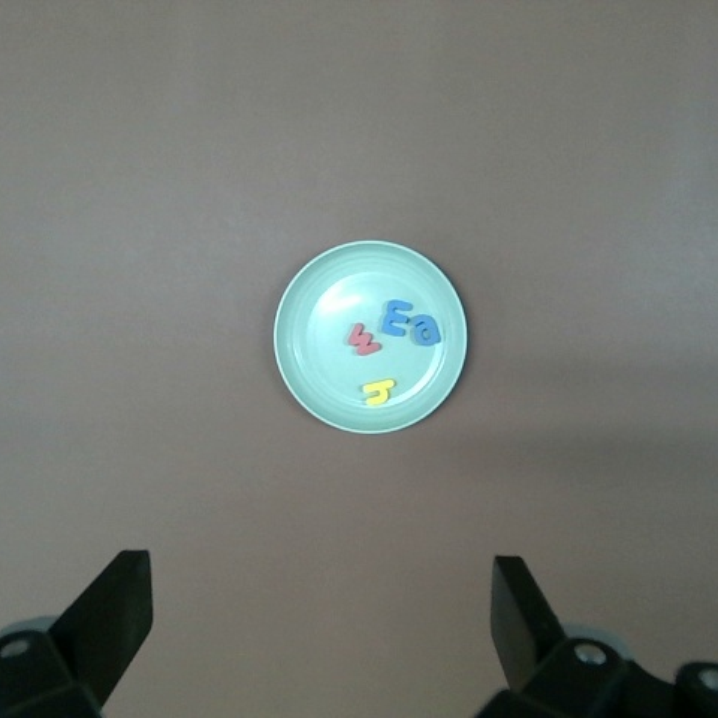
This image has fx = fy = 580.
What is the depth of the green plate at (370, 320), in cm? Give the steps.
True size ≈ 20.0 cm
Edges: (370, 241), (370, 433)
Size in pixels = 433 − 241 = 192 px
Distance from the camera = focal length × true size / size in pixels = 580 × 20.0 / 192 = 60.4 cm
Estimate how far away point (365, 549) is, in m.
0.65
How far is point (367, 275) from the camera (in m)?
0.61
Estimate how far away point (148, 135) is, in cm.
62.1
